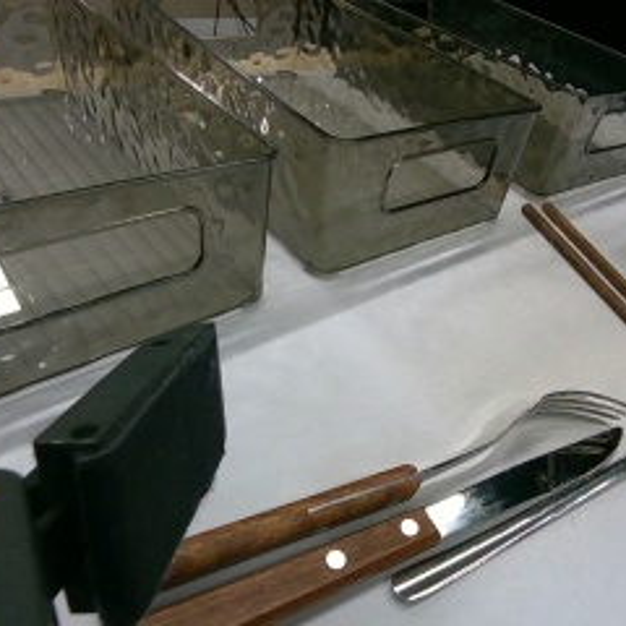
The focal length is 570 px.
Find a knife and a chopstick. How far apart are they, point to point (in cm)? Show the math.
Knife: at (267, 596), depth ≈ 16.3 cm
Chopstick: at (624, 298), depth ≈ 32.7 cm
Offset across the image ≈ 19.3 cm
Depth offset = 32.7 - 16.3 = 16.4 cm
Distance = sqrt(offset across the image^2 + depth offset^2) = sqrt(19.3^2 + 16.4^2) = 25.3 cm
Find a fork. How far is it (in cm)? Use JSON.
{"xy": [243, 541], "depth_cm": 17.0}
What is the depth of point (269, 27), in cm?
46.5
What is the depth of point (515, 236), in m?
0.365
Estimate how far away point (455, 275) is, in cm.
31.9
